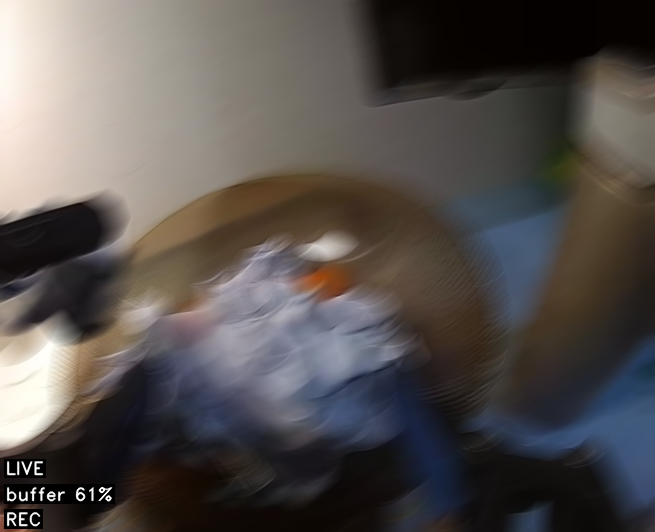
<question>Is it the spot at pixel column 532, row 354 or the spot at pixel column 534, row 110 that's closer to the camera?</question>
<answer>The spot at pixel column 532, row 354.</answer>
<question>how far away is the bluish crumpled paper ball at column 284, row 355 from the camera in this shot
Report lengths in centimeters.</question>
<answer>Approximately 17.6 cm.</answer>
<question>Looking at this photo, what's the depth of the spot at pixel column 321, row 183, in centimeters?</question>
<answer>Approximately 30.1 cm.</answer>
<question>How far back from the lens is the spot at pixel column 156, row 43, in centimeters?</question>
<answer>Approximately 21.3 cm.</answer>
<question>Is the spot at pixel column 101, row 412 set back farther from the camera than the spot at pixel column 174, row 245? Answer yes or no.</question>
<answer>No.</answer>
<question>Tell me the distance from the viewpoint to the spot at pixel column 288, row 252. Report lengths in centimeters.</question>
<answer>Approximately 26.3 cm.</answer>
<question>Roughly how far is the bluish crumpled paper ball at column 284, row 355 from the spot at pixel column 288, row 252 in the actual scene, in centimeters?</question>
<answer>Approximately 10.2 cm.</answer>
